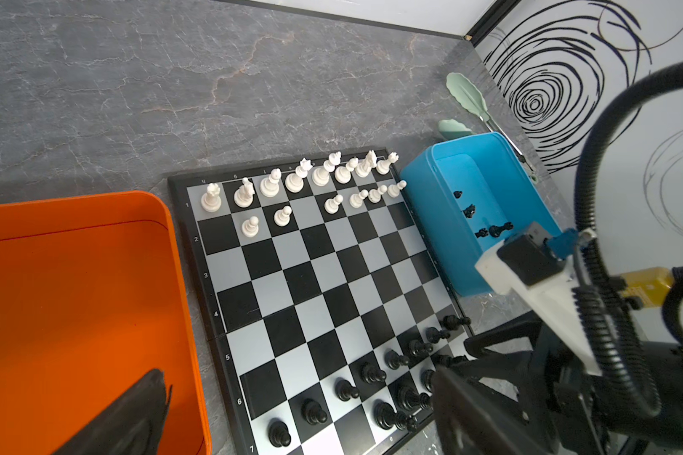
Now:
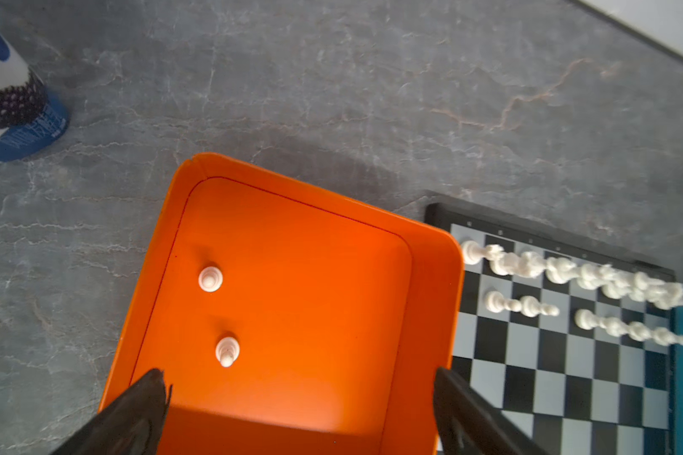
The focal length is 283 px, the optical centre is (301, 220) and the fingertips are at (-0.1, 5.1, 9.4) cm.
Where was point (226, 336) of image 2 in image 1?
out of view
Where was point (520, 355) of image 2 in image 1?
[291, 257]
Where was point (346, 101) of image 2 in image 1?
[44, 134]
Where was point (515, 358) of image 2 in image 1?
[288, 261]
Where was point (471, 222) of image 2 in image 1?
[204, 180]
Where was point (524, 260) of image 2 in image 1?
[260, 187]
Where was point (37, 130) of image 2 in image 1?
out of view
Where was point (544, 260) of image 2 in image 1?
[280, 180]
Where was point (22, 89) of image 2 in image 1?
out of view
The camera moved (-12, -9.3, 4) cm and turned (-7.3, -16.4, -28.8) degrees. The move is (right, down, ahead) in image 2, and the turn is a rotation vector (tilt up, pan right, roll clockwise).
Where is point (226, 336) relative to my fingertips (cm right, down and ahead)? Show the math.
Match in image 1: out of view, so can't triangulate
Depth ~ 19.6 cm
Right of the camera ~ -5.2 cm
Down from the camera ~ 7.5 cm
Offset = (right, down, depth) - fingertips = (-5.2, 7.5, 19.6) - (-0.1, 5.1, 9.4) = (-5.1, 2.4, 10.2) cm
Is that point where the fingertips would close? no
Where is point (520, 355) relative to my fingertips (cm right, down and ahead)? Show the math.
Match in image 1: (291, 257)
Lens distortion: small
Without the rotation = (291, 257) rotated by (7.3, 16.4, 28.8) degrees = (362, 233)
Shift in x = 362 - 520 = -158 px
Pixels from centre = 362 - 301 = 61 px
Depth = (focal length * move right - pixels from centre * move ahead) / shift = (283 * (-12) - 61 * 4) / (-158) = (-3396 - 244) / (-158) = -3640 / (-158) = 23.0 cm
Right of the camera ~ 17.9 cm
Down from the camera ~ 10.3 cm
Offset = (right, down, depth) - fingertips = (17.9, 10.3, 23.0) - (-0.1, 5.1, 9.4) = (18.0, 5.2, 13.6) cm
Is that point where the fingertips would close? no
